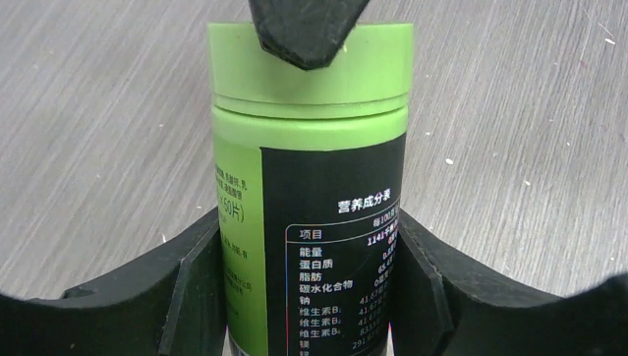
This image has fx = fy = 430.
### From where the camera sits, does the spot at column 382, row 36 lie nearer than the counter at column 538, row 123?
Yes

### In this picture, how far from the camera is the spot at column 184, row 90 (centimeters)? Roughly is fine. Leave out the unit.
39

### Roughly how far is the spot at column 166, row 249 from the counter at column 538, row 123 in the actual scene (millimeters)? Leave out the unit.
338

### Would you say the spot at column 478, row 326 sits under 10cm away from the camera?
Yes

